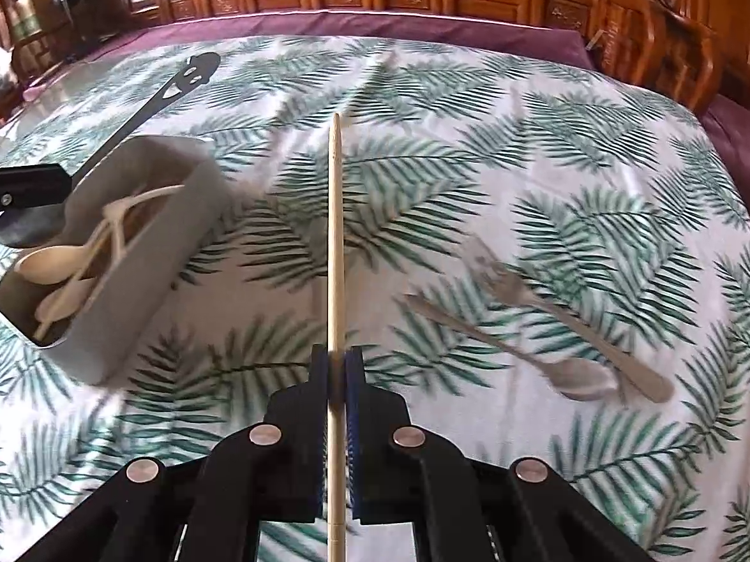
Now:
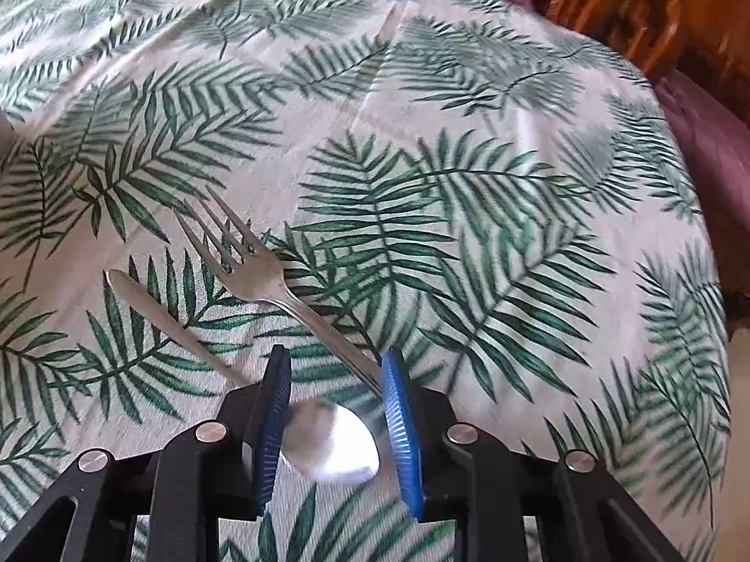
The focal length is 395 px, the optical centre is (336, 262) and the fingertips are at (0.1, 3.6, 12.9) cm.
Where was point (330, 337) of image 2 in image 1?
[571, 322]
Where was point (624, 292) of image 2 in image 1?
[709, 281]
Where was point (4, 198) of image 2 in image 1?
[252, 245]
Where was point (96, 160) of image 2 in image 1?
[344, 215]
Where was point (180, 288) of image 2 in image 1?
[462, 302]
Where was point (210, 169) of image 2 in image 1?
[449, 222]
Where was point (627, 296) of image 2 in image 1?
[712, 283]
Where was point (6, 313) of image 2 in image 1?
[301, 337]
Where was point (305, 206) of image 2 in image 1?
[522, 244]
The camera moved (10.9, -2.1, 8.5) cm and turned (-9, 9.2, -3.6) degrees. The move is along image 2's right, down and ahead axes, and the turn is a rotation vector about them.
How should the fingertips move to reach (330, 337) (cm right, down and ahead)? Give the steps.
Same point in image 1: (571, 322)
Lens distortion: too large to triangulate
Depth by eye ≈ 15.8 cm
Right of the camera = (x - centre x) * depth / focal length = (330 - 336) * 15.8 / 395 = -0.2 cm
Down from the camera = (y - centre y) * depth / focal length = (337 - 262) * 15.8 / 395 = 3.0 cm
Offset = (right, down, depth) - fingertips = (-0.2, 3.0, 15.8) - (0.1, 3.6, 12.9) = (-0.3, -0.6, 2.9) cm
Would closing now pinch that exact spot? no
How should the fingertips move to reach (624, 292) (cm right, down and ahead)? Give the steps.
Same point in image 1: (709, 281)
Lens distortion: too large to triangulate
Depth by eye ≈ 17.8 cm
Right of the camera ≈ 16.3 cm
Down from the camera ≈ 1.7 cm
Offset = (right, down, depth) - fingertips = (16.3, 1.7, 17.8) - (0.1, 3.6, 12.9) = (16.2, -1.9, 4.9) cm
Would closing now pinch that exact spot? no
